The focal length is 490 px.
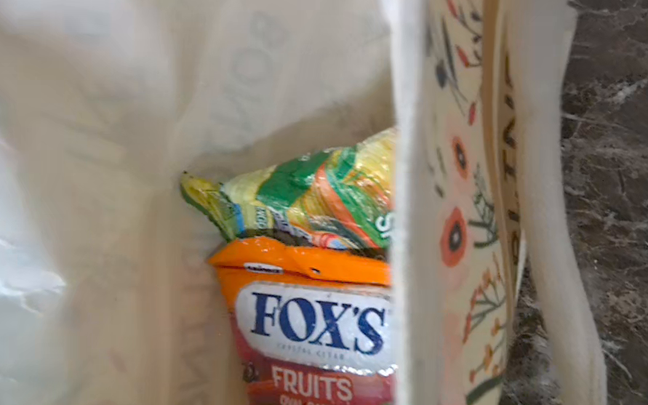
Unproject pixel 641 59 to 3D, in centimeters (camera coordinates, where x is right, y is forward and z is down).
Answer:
(23.5, 32.5, -10.0)

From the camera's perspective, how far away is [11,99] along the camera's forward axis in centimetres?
18.2

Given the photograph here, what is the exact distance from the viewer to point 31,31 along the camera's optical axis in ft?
0.600

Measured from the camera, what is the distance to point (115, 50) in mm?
195

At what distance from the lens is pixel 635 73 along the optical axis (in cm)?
32.5

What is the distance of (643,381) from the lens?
0.889 ft

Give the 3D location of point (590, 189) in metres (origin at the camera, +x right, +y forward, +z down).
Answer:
(0.192, 0.322, -0.009)

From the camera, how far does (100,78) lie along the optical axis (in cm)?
19.8

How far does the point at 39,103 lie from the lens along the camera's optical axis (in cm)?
18.8

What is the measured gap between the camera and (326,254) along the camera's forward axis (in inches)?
7.71

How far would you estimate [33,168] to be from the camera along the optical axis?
18.7cm

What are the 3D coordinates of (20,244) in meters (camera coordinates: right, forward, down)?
(-0.100, 0.188, 0.014)
